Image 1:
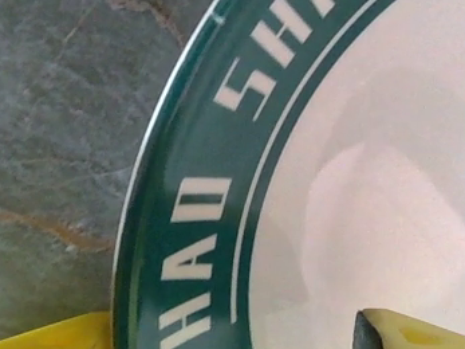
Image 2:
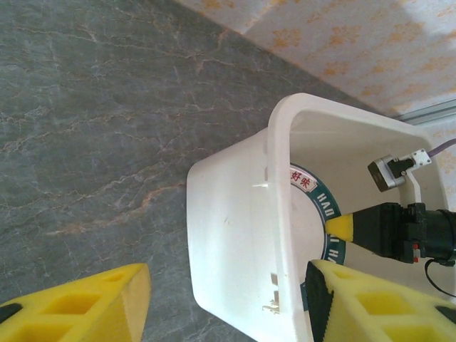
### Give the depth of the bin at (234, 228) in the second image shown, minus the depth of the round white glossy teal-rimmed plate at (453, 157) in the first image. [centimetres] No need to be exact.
14

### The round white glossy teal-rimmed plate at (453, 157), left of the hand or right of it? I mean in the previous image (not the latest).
right

